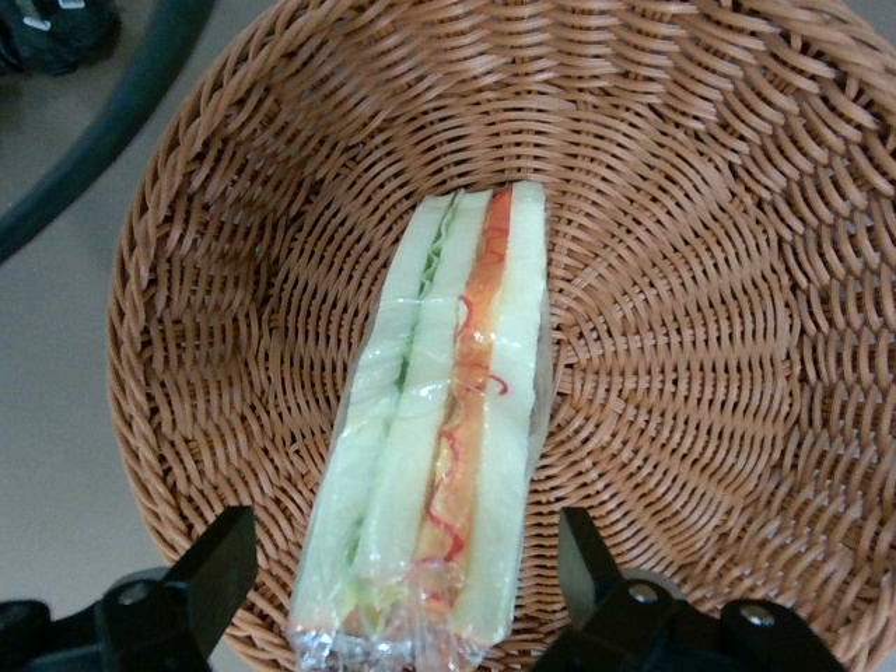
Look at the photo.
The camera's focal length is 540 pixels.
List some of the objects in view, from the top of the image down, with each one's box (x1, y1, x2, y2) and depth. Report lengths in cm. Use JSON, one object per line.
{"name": "brown wicker basket", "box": [109, 0, 896, 671], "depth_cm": 20.1}
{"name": "wrapped sandwich", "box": [290, 182, 550, 671], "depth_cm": 11.9}

